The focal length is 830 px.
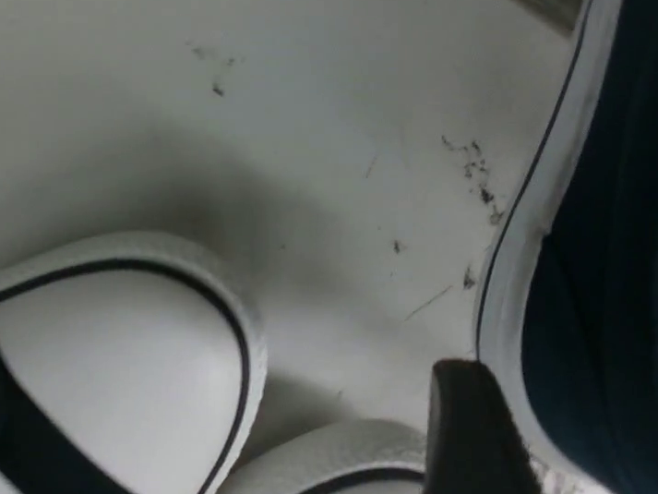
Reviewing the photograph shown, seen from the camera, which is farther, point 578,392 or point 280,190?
point 280,190

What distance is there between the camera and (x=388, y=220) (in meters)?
0.272

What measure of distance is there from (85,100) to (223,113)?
41 millimetres

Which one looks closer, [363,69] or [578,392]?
[578,392]

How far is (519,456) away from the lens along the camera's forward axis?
9.3 cm

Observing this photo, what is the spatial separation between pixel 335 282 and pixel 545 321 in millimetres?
134

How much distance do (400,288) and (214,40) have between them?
3.87 inches

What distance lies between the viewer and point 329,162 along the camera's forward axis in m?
0.265

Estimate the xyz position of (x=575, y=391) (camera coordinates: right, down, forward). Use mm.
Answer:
(39, 23, 138)

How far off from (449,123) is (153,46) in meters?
0.098

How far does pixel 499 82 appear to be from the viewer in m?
0.278

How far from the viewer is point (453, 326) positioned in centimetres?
27.9

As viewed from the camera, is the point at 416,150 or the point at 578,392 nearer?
the point at 578,392

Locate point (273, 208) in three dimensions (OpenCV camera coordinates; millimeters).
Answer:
(-17, -12, 261)

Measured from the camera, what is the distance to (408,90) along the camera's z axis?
0.271 meters

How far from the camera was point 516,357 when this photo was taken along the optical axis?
0.141 metres

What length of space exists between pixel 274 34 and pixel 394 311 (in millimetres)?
96

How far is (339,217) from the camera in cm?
26.7

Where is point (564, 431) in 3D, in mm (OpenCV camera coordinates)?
(38, 30, 139)

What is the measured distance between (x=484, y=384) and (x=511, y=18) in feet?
0.639

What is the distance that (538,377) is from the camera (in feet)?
0.458
